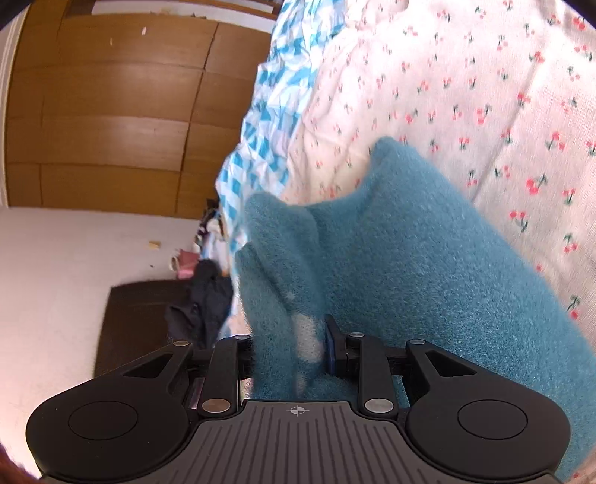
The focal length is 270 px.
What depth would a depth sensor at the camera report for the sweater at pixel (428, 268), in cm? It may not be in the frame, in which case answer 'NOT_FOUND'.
Estimated at 12.6 cm.
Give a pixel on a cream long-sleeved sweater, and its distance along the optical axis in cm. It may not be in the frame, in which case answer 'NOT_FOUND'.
NOT_FOUND
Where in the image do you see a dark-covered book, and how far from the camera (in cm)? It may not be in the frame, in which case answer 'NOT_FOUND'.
NOT_FOUND
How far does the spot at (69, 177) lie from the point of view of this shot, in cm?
165.2 cm or so.
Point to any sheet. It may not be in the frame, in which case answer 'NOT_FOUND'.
(503, 93)
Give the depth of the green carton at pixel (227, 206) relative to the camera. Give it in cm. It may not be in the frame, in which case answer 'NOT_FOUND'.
NOT_FOUND
